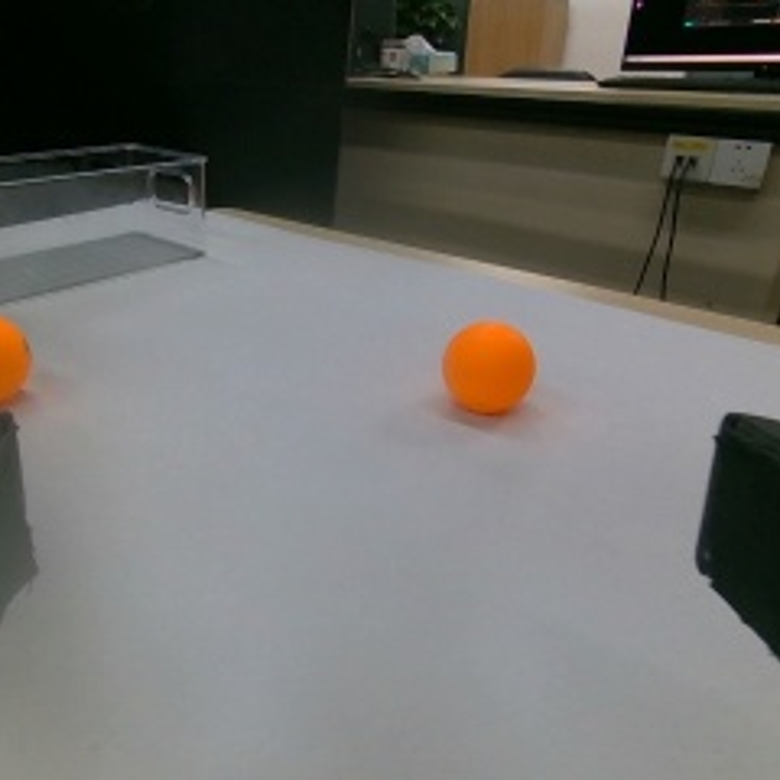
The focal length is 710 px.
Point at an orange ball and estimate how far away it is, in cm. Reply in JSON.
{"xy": [489, 359], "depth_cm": 29.4}
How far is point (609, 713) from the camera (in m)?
0.17
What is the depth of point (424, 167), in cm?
174.1
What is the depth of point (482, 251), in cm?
170.6
